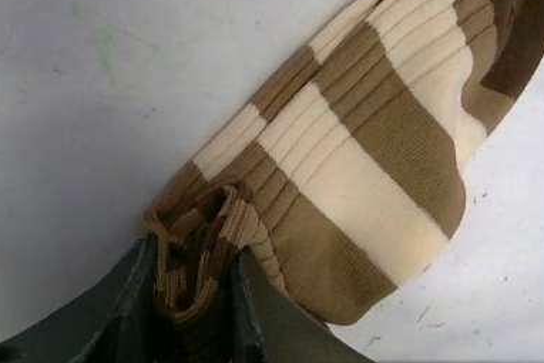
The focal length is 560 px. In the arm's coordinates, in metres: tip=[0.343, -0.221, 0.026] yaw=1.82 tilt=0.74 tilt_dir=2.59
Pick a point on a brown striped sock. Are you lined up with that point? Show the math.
Brown striped sock: at (332, 175)
Spot straight below the gripper: (196, 253)
Error right in the image ≈ 0.050 m
Error up in the image ≈ 0.011 m
Image right, in the arm's axes = (cos(yaw), sin(yaw)) = (cos(1.82), sin(1.82)) = (-0.247, 0.969)
Image up, in the arm's axes = (-sin(yaw), cos(yaw)) = (-0.969, -0.247)
Move = error right × image right + error up × image up = 0.050 × (-0.247, 0.969) + 0.011 × (-0.969, -0.247) = (-0.023, 0.046) m
New position = tip + move = (0.343, -0.221) + (-0.023, 0.046) = (0.320, -0.175) m
Length of the move = √((-0.023)² + 0.046²) = 0.051 m
Lined up (within 0.02 m)? 0.051 ≥ 0.02, so no
